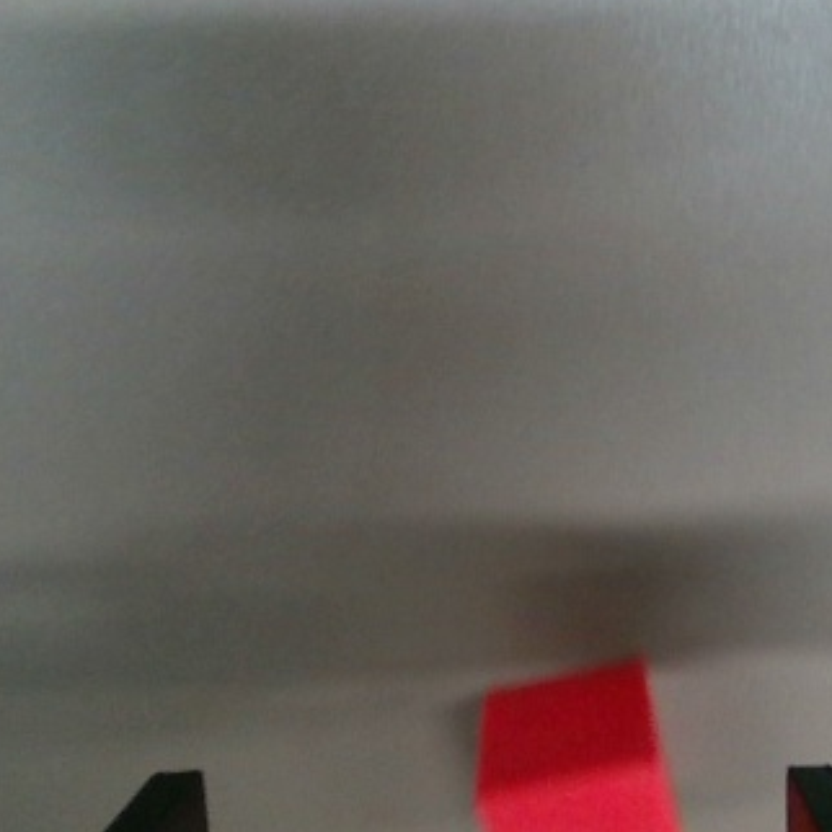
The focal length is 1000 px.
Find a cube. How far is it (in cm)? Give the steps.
Pixel: (585, 797)
Edges: (481, 821), (670, 780)
Span in the image = sqrt((670 - 481)**2 + (821 - 780)**2) = 193 px
Actual span ~ 3.6 cm
Distance from the camera = focal length * actual span / span in the image = 1000 * 3.6 / 193 = 18.7 cm
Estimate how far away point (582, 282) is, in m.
0.180
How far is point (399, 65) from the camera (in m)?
0.167
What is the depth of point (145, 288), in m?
0.180
